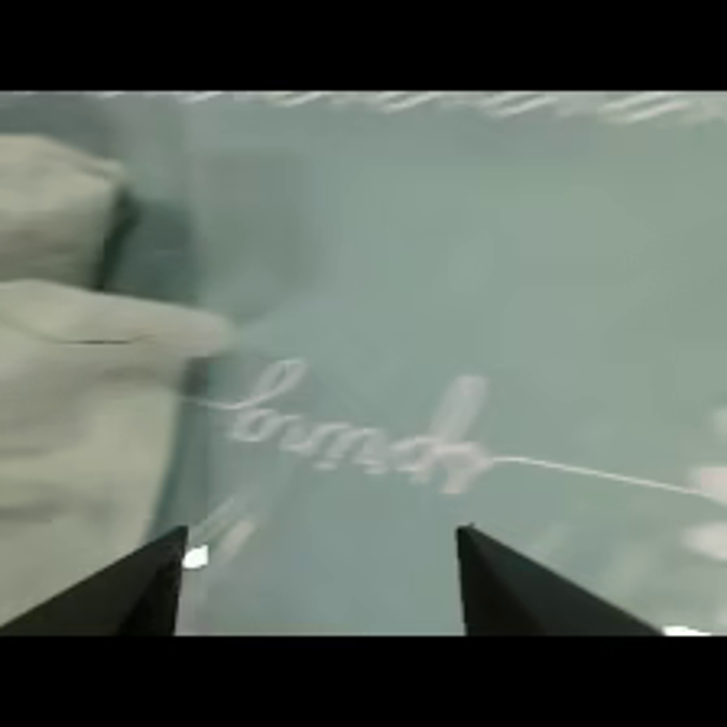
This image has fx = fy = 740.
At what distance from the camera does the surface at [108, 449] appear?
about 30.9 centimeters
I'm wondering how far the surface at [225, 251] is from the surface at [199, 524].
about 11.2 centimeters
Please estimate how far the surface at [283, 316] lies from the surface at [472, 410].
about 7.3 centimeters
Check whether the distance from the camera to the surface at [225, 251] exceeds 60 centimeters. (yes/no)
no
